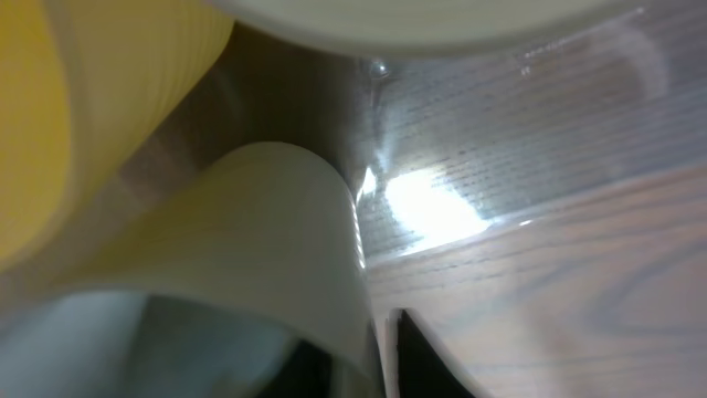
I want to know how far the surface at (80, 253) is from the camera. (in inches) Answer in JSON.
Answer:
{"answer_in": 6.3}
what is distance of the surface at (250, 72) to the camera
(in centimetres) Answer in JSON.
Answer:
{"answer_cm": 11.7}
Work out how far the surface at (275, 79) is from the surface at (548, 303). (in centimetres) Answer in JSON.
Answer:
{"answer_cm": 15.5}
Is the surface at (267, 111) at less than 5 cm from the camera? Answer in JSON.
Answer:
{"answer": false}
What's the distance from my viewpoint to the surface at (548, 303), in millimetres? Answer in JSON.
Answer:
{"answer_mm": 170}
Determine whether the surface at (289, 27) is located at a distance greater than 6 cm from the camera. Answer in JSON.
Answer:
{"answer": true}
